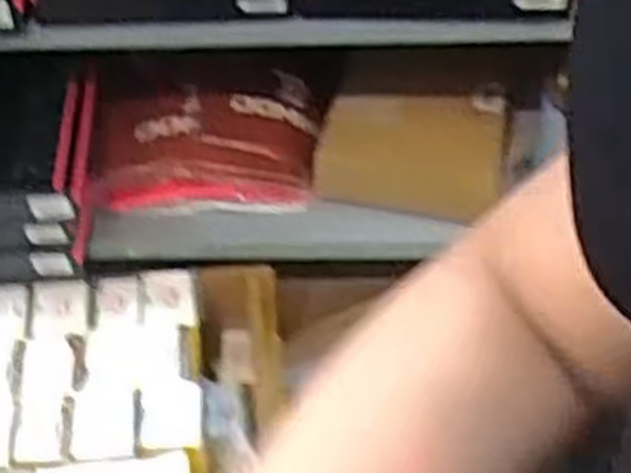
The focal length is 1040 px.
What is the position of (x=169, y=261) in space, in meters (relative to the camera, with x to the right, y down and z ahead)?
(-0.176, 0.030, 1.240)

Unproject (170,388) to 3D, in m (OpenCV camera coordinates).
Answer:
(-0.158, 0.166, 1.123)

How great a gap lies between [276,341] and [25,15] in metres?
0.56

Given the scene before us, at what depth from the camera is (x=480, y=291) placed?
36.8 cm

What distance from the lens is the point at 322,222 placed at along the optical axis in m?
1.23

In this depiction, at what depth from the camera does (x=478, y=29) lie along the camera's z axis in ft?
3.23

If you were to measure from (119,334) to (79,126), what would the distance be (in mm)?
239

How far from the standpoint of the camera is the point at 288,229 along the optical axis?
4.027 feet

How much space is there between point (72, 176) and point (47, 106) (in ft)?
0.38

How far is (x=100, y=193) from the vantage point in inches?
46.86

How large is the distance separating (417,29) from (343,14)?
75 mm

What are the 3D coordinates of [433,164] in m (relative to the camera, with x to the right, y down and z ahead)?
(0.135, -0.083, 1.216)

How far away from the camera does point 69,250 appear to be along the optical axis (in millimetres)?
1151

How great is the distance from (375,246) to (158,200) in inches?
10.21

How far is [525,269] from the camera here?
1.186ft

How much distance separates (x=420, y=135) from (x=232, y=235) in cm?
24.9

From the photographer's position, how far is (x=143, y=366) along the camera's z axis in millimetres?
1143

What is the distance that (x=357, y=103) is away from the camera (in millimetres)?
1196
